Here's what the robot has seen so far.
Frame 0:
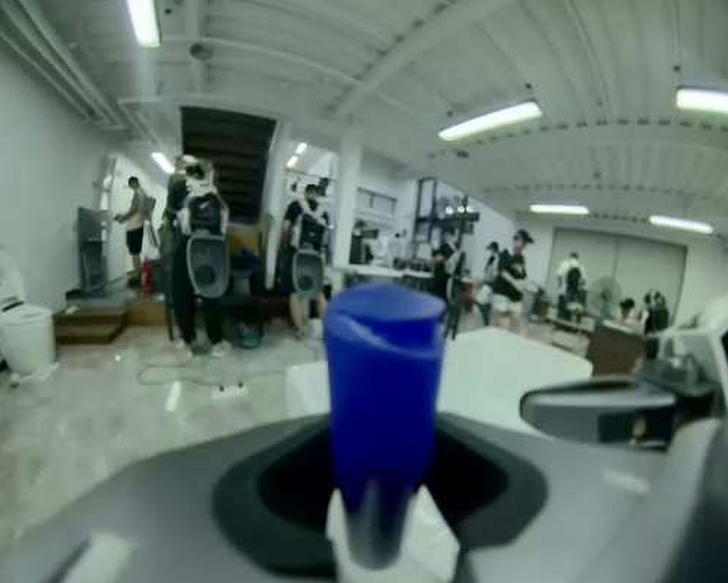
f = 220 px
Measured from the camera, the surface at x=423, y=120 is 2.25 m away.
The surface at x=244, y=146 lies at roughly 2.65 m from the camera.
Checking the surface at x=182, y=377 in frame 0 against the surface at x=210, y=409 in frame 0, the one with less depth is the surface at x=210, y=409 in frame 0.
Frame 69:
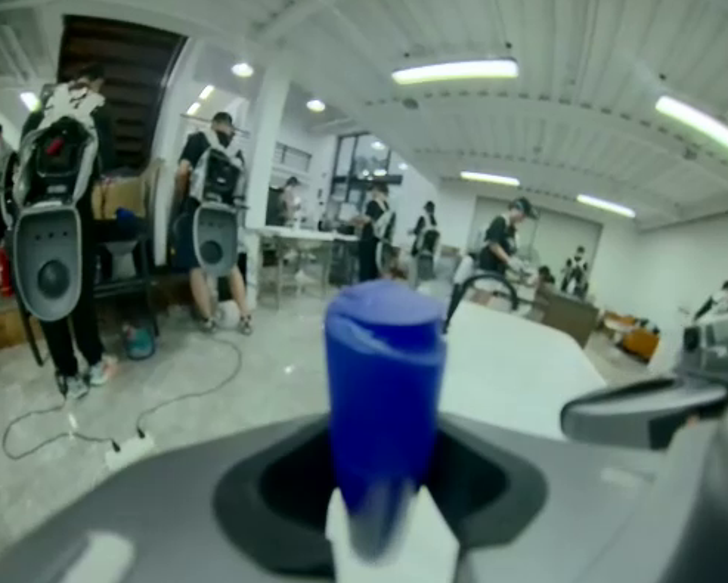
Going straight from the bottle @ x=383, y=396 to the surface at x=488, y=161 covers 4.91 m.
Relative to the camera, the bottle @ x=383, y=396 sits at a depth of 0.06 m.
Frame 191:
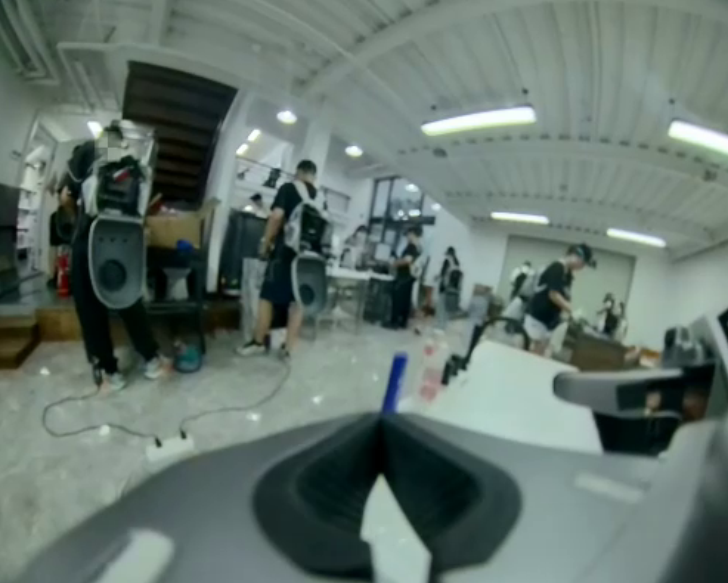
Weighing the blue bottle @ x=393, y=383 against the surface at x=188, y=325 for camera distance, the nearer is the blue bottle @ x=393, y=383.
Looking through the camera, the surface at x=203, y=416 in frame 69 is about 0.82 m away.
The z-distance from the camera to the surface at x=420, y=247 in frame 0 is 5.00 m.
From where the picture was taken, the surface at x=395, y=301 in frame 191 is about 3.26 m away.
